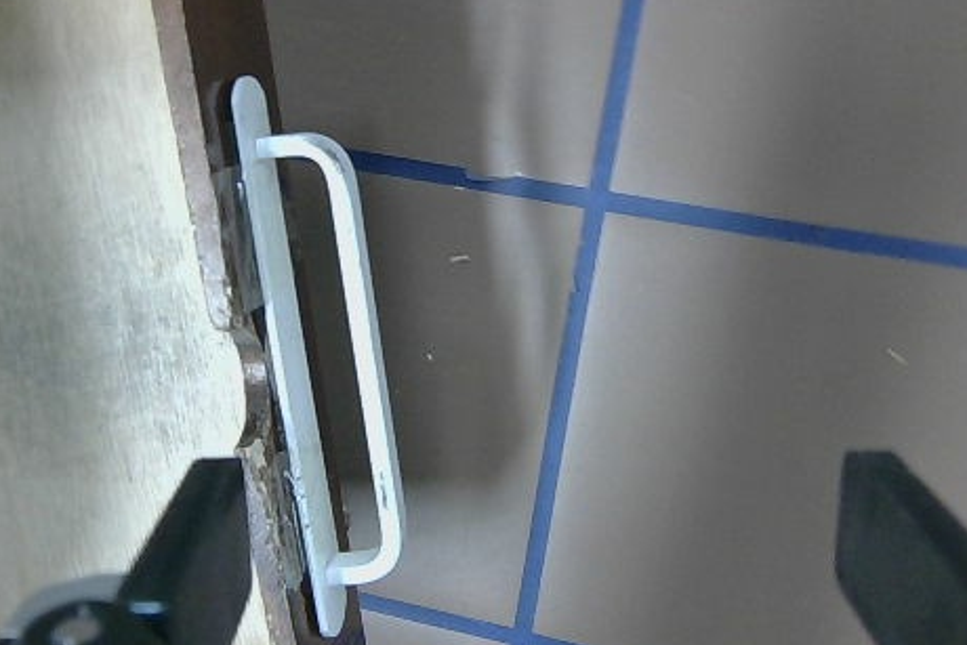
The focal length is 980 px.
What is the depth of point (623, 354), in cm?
46.9
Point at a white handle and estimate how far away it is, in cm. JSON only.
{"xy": [335, 568], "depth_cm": 35.0}
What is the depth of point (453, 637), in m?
0.52
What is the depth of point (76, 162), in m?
0.38
